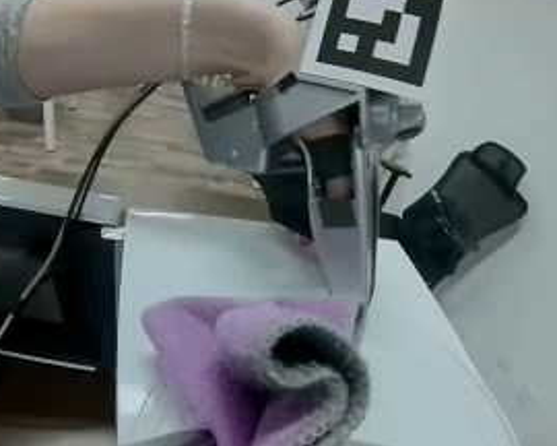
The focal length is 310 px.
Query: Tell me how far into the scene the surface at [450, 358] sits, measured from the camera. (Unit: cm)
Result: 21.6
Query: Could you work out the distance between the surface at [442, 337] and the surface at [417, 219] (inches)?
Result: 64.7
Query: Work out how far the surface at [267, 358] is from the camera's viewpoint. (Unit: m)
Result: 0.072
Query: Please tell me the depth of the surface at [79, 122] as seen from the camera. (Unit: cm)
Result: 220.7
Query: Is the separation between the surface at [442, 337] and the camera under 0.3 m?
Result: Yes.
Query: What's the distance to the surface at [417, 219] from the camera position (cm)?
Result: 173.1
